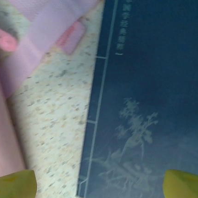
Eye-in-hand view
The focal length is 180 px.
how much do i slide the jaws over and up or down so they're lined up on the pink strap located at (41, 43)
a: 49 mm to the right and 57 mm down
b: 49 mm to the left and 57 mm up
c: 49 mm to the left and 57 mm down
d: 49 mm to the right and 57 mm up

b

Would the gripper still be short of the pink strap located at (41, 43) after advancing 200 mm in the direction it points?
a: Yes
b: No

b

